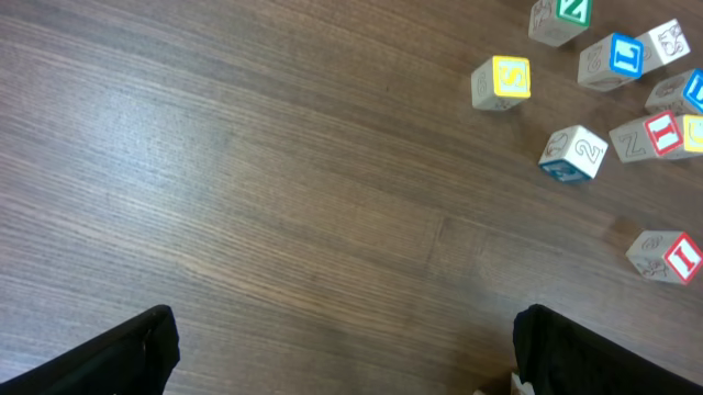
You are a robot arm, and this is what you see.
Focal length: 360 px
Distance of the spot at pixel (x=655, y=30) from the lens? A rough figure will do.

28 centimeters

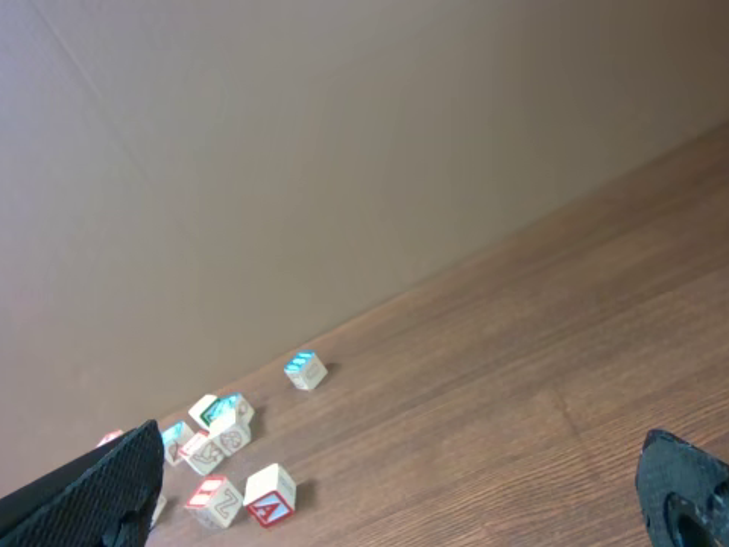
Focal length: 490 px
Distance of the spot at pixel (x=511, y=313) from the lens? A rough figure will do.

47 centimeters

